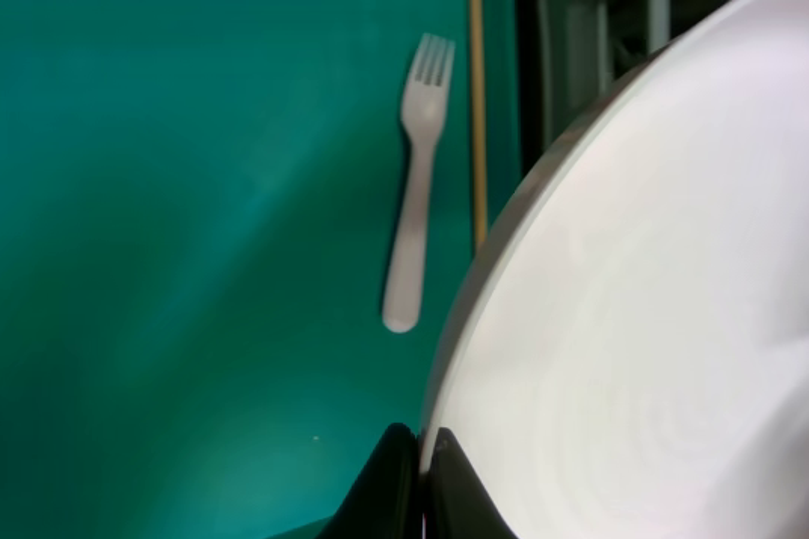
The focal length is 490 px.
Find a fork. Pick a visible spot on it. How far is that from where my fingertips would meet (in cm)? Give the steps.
Where the fingertips would meet: at (414, 447), depth ≈ 9.5 cm
Fork: at (429, 74), depth ≈ 26.4 cm
Ahead = object depth - fingertip depth = 26.4 - 9.5 = 16.9 cm
Right of the fingertips ≈ 0.6 cm
Down from the fingertips ≈ -14.1 cm
Total distance = sqrt(ahead^2 + right^2 + down^2) = sqrt(16.9^2 + 0.6^2 + (-14.1)^2) = 22.0 cm
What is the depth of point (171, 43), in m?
0.216
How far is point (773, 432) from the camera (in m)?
0.141
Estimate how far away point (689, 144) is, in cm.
9.4
